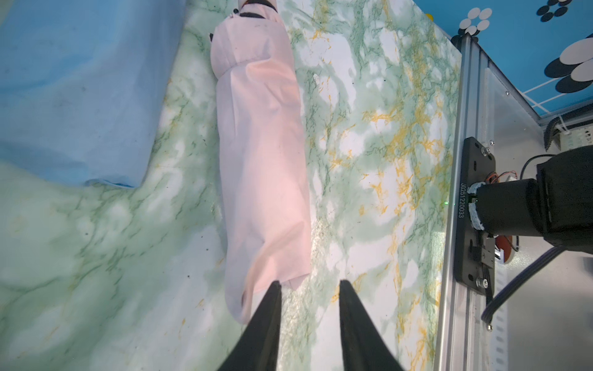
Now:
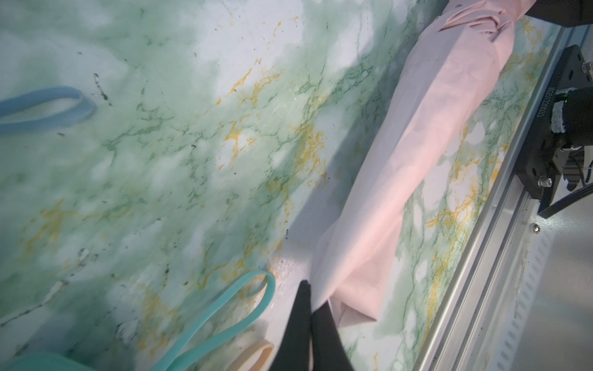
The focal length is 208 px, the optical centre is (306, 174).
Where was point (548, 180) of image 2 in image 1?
[484, 281]
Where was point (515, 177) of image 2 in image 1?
[457, 286]
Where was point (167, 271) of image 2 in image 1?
out of view
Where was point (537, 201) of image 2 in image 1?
[483, 297]
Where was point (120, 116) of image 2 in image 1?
out of view
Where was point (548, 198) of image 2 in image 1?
[489, 294]
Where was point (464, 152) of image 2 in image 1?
[404, 300]
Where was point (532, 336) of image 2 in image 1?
out of view
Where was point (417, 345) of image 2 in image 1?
out of view
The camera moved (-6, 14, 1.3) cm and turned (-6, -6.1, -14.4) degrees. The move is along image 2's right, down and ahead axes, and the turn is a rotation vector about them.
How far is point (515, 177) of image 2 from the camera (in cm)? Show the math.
Same point in image 1: (457, 286)
Lens distortion: small, but non-square pixels can throw off triangulation
Depth by eye ~ 22.7 cm
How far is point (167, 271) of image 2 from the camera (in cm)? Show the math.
Same point in image 1: out of view, so can't triangulate
Depth by eye ~ 10.9 cm
